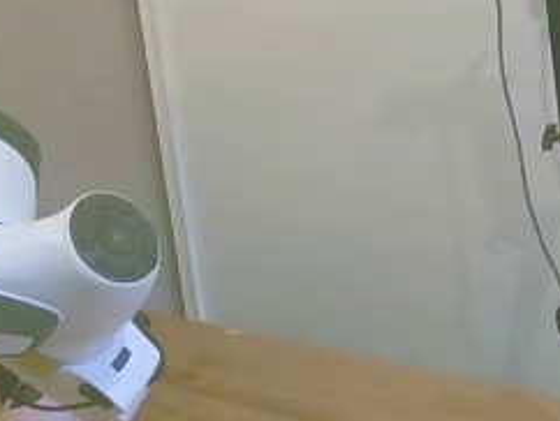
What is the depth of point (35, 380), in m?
0.791
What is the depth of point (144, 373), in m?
0.747
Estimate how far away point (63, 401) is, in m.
0.793
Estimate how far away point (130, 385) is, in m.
0.735
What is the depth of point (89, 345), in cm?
68.5
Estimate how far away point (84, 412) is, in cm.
78.9
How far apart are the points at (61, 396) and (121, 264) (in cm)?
23.0
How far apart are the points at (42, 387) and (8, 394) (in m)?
0.080
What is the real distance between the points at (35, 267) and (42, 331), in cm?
5.1
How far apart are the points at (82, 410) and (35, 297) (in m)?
0.210
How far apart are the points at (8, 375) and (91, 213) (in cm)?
28.2
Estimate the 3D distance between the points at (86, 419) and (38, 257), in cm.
24.6
